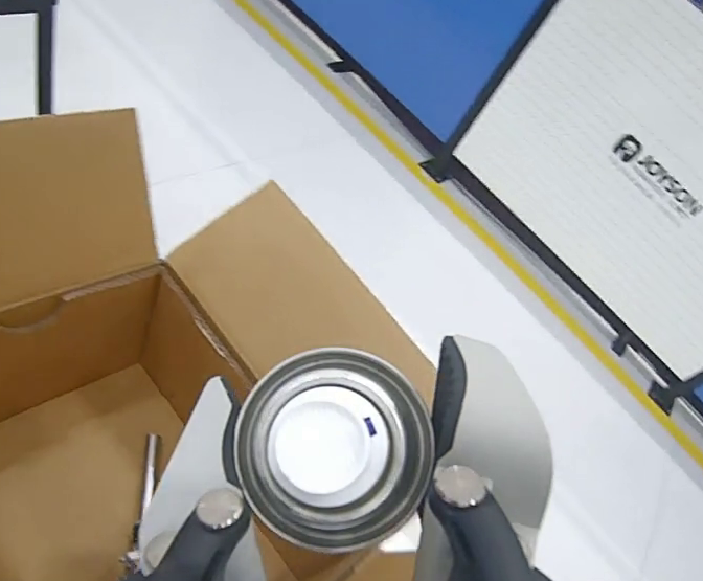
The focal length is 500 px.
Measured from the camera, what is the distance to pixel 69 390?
0.480 meters

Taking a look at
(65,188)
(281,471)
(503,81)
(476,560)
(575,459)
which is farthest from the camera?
(503,81)

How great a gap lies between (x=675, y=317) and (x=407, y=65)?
1.636 m

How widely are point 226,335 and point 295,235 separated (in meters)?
0.102

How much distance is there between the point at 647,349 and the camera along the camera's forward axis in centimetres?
220.9

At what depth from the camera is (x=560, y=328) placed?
2098 millimetres

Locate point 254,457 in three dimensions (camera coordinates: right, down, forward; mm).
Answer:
(-20, 35, 99)

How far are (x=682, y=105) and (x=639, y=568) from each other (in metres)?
1.644

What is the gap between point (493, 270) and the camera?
2135 mm

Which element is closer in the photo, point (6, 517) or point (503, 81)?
point (6, 517)

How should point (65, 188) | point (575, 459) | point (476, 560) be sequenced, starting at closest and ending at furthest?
point (476, 560)
point (65, 188)
point (575, 459)

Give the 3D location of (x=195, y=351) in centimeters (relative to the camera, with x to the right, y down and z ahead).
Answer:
(-14.3, 5.9, 44.7)

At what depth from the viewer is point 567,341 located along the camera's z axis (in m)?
2.053

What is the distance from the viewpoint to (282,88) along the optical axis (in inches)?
89.29

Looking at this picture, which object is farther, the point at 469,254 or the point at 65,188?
the point at 469,254

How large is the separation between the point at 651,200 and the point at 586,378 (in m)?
0.769

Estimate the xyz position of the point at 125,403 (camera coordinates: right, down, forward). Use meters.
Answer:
(-0.232, 0.118, 0.496)

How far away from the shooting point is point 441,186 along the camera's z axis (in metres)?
2.365

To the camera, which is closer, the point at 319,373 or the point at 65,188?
the point at 319,373

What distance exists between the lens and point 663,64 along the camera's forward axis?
73.43 inches

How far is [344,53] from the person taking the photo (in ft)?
8.482

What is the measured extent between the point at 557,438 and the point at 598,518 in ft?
0.934

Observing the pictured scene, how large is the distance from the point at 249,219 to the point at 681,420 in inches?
91.95
